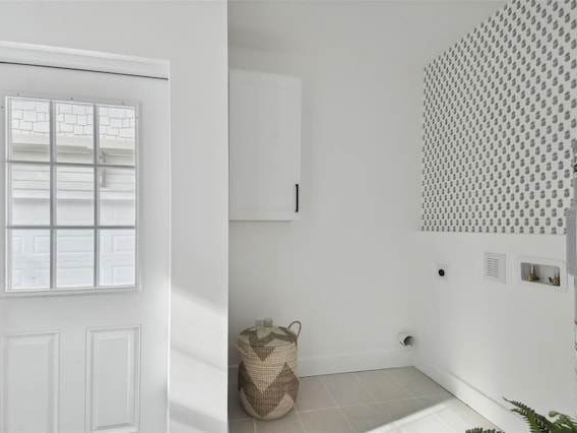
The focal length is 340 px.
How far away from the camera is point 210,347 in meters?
1.75

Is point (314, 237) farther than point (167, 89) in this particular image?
Yes

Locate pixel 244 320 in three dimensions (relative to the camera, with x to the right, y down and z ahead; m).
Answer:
(-0.34, 0.81, 2.62)

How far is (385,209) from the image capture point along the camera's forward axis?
9.79ft

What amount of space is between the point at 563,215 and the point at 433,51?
1664mm

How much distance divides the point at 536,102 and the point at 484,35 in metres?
0.70

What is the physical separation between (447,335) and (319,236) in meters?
1.22

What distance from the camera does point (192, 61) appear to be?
1.70 metres

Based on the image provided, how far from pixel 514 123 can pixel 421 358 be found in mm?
1937

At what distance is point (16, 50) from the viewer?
5.05 feet

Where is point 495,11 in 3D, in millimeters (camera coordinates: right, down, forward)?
(1376, -1365, 2313)

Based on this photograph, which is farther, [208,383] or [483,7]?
[483,7]

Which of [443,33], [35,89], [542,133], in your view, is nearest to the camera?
[35,89]

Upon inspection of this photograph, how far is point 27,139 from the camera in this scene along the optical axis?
1616mm

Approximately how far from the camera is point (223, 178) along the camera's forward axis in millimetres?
1756

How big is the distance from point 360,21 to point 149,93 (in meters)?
1.58

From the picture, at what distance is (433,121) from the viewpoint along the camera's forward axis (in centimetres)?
291

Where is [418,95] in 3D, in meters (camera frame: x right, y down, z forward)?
(1.15, -1.08, 3.07)

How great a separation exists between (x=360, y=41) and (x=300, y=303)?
2.12m

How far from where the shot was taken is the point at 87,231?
1.70 m

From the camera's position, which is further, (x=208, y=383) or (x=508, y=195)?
(x=508, y=195)

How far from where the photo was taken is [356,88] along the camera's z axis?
2.90 m

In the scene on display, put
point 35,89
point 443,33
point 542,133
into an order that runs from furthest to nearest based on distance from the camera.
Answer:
point 443,33
point 542,133
point 35,89
